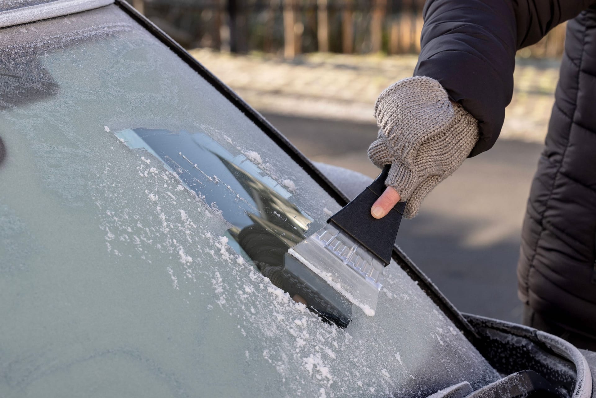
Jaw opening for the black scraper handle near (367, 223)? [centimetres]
My estimate is 8.3 centimeters.

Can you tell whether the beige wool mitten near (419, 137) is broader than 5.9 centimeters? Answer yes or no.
yes

